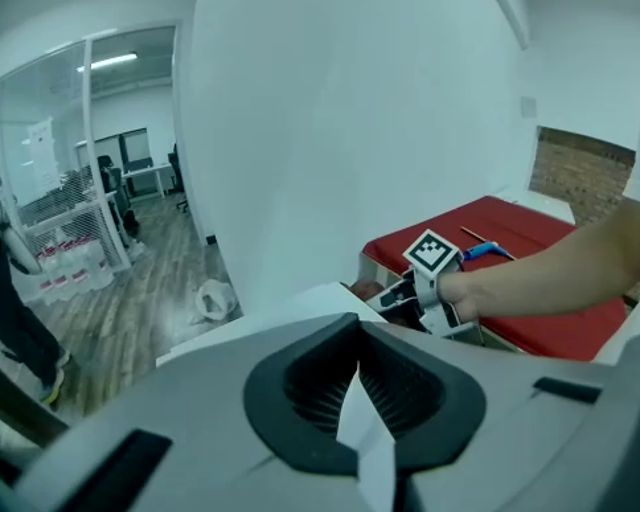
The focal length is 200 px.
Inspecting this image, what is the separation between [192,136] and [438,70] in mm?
762

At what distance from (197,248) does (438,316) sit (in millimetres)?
2471

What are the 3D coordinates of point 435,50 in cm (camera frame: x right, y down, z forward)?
(35.8, -67.8, 38.3)

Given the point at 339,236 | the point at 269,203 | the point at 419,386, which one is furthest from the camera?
the point at 339,236

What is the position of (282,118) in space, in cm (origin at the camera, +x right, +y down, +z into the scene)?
(-8.3, -26.4, 33.9)

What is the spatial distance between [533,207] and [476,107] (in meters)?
0.918

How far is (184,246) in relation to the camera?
7.239 ft

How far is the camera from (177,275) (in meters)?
1.757

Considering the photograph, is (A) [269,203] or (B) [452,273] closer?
(B) [452,273]

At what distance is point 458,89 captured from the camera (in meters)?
0.506

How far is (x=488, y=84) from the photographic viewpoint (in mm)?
578

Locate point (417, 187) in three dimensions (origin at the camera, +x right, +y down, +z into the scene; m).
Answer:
(0.345, -0.244, 0.631)

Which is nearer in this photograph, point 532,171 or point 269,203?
point 269,203

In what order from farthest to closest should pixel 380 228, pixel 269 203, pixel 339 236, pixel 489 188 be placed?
pixel 489 188 → pixel 380 228 → pixel 339 236 → pixel 269 203

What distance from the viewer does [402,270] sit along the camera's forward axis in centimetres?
52.9

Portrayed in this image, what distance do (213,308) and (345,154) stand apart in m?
1.410

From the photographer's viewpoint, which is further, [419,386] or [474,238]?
[474,238]

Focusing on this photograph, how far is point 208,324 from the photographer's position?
1.304 metres

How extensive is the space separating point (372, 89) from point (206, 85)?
1.226 ft

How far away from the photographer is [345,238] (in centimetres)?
56.9

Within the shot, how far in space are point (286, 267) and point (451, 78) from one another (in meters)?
0.889

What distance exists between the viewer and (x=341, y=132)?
41.0 cm

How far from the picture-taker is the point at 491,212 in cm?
79.4
